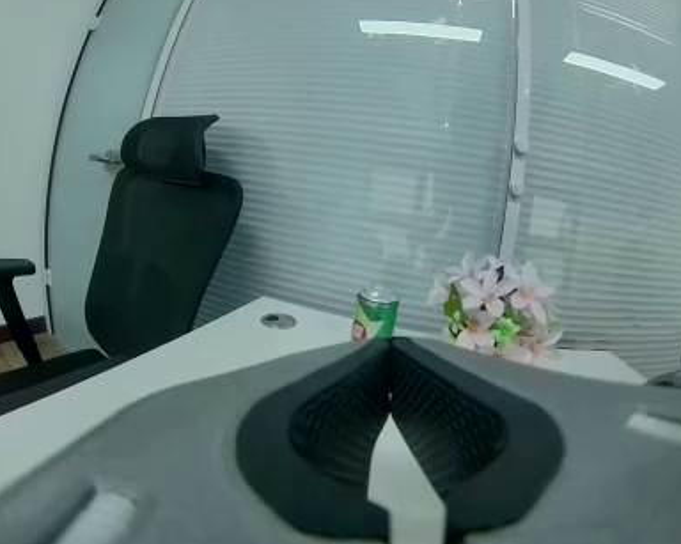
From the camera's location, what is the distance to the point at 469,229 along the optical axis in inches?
21.27

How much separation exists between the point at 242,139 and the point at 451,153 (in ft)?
1.78

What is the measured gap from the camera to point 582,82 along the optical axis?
372mm

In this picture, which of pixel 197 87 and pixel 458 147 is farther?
pixel 197 87

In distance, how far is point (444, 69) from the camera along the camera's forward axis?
0.48m

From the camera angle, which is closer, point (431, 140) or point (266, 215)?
point (431, 140)

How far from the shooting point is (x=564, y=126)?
1.364ft

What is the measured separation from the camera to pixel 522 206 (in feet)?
1.59

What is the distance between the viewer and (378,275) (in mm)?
617

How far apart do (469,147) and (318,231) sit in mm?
403

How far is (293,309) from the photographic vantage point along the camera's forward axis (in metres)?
0.59

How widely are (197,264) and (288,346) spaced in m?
0.27

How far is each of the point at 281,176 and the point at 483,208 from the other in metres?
0.49

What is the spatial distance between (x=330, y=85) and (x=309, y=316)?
54.4 centimetres

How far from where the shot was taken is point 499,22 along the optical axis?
1.318 feet

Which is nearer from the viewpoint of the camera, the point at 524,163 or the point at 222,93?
the point at 524,163

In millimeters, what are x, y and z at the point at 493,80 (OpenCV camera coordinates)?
(349, -438, 448)

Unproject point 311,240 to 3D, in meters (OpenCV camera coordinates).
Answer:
(-0.071, -0.075, 0.647)

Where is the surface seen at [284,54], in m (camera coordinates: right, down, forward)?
(-0.176, -0.571, 0.574)

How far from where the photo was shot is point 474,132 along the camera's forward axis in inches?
19.34

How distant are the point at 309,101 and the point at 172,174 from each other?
1.240 feet
